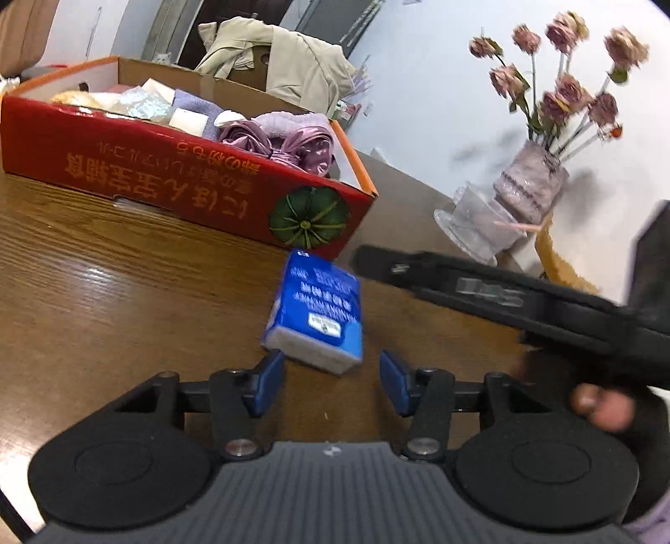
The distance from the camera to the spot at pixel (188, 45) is 305.4 centimeters.
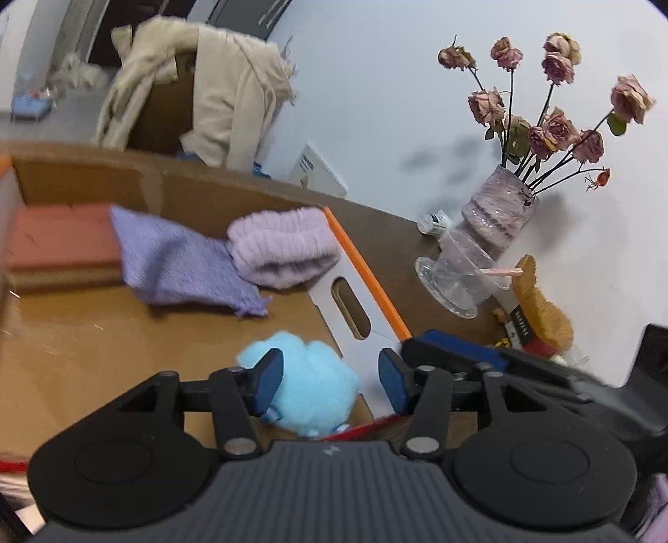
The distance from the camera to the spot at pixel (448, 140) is 78.1 centimeters.
